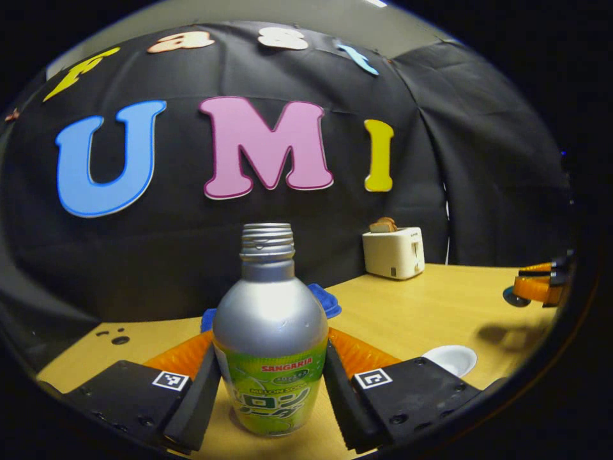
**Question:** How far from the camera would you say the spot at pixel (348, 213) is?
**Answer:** 63.6 cm

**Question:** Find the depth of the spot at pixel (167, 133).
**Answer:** 34.2 cm

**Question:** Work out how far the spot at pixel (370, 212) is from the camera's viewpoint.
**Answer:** 69.1 cm

